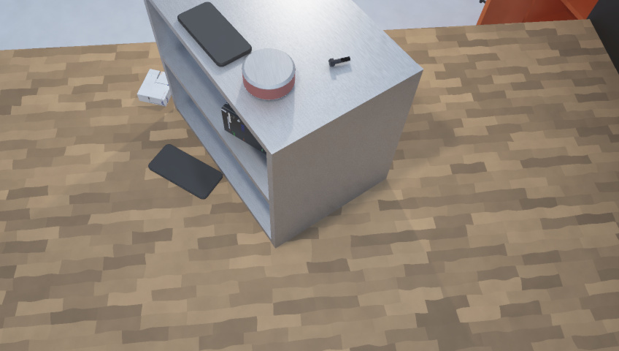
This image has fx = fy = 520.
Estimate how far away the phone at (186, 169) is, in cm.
121.9
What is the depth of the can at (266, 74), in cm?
80.5
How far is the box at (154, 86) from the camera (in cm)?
127.3
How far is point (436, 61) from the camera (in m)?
1.393
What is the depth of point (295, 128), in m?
0.812
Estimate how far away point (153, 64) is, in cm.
134.6
